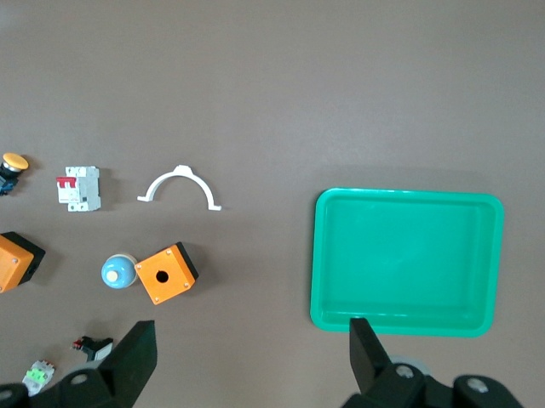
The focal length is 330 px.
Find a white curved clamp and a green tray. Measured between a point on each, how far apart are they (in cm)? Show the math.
White curved clamp: at (182, 170), depth ~ 59.4 cm
Green tray: at (407, 259), depth ~ 61.2 cm
Gap across the image ~ 44.5 cm
Depth gap = 61.2 - 59.4 = 1.8 cm
Distance = sqrt(gap across the image**2 + depth gap**2) = sqrt(44.5**2 + 1.8**2) = 44.5 cm
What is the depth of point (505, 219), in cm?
60.3
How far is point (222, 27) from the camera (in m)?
0.58
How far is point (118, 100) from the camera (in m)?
0.60
